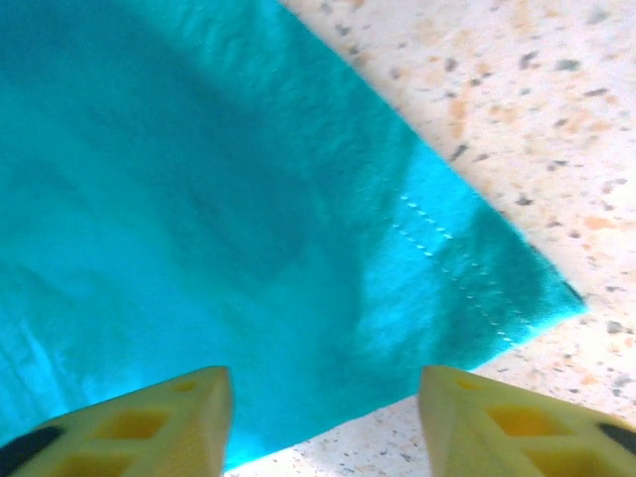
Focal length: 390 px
range to the surface at (x=164, y=86):
10.4 cm
spatial distance the surface at (x=227, y=231) to the surface at (x=266, y=357):
4.8 cm
est. distance the surface at (x=495, y=54) to the surface at (x=341, y=397):
10.6 cm
range to the surface at (x=266, y=357):
13.5 cm
